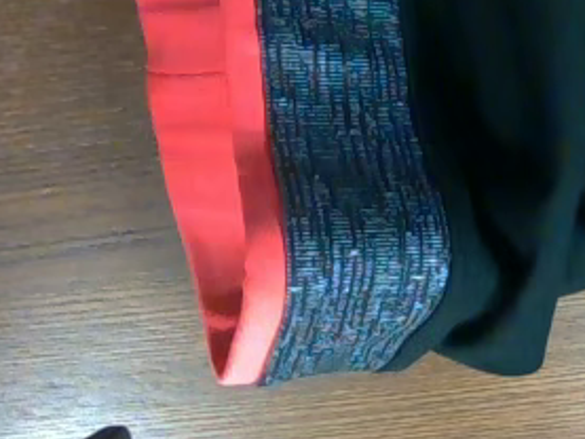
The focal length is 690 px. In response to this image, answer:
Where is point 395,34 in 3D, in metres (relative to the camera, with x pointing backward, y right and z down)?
(-0.172, 0.026, -0.047)

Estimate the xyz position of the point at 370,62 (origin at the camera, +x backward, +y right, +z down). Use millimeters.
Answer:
(-168, 19, -39)

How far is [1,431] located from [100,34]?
140 millimetres

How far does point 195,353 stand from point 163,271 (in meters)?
0.030

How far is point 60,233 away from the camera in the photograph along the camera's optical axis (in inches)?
9.15

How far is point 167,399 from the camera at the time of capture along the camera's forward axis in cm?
24.5

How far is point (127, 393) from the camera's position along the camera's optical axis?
24.6 centimetres

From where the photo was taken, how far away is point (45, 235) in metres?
0.233

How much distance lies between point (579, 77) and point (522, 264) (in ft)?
0.168

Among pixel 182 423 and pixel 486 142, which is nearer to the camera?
pixel 486 142

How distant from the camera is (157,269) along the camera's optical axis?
232 millimetres

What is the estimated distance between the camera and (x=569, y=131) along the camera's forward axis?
0.547 ft

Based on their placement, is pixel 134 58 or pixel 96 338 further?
pixel 96 338

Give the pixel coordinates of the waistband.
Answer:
[288,112]

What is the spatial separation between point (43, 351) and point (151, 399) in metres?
0.038

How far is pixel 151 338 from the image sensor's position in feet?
0.785

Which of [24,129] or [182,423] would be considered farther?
[182,423]

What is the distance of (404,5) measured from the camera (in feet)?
0.568
